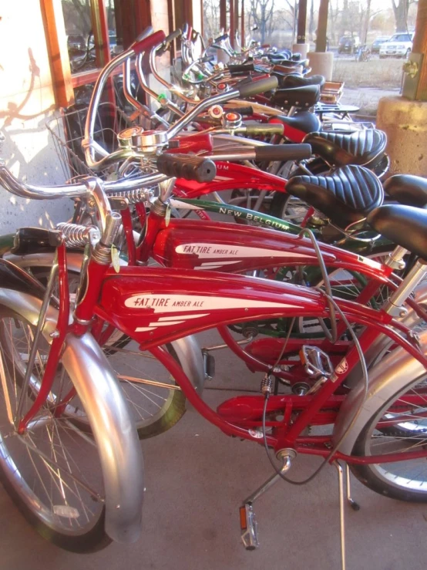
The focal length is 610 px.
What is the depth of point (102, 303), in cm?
121.1
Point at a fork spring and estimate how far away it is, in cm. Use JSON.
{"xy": [136, 195], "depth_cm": 142.4}
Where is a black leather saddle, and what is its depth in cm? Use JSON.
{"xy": [340, 193], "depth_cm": 165.2}
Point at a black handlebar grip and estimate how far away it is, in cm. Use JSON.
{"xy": [186, 166], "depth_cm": 101.7}
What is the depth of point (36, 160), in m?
2.244
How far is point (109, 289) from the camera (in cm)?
119.3
